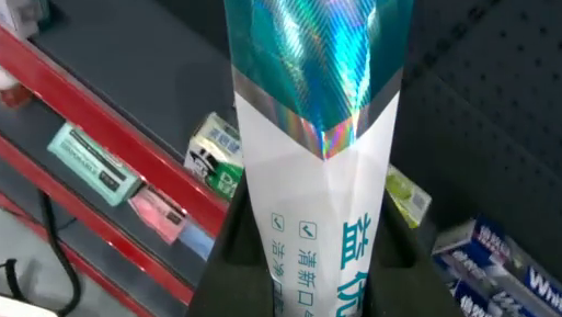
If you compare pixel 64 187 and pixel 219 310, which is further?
pixel 64 187

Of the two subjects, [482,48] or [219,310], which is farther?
[482,48]

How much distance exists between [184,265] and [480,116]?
556 mm

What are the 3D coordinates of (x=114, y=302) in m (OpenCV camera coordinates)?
(-0.481, 0.414, 1.015)

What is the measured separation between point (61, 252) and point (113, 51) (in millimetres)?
824

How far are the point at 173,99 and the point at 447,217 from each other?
0.348 m

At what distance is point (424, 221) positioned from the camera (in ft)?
1.409

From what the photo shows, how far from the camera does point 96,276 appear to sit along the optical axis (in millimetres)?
970

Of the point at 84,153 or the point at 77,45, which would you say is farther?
the point at 84,153

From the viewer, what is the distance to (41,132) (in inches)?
27.25

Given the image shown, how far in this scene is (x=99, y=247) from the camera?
3.228 ft

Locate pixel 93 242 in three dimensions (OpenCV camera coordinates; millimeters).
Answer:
(-521, 235, 983)

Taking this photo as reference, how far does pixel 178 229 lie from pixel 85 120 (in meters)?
0.373

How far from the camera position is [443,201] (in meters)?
0.451

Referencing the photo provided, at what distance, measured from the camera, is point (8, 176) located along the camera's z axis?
966 mm

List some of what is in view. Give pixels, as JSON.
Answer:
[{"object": "teal-and-white toothpaste box", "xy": [316, 116]}]

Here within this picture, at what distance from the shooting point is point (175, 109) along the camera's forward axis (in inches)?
14.09

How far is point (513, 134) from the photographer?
1.537 feet
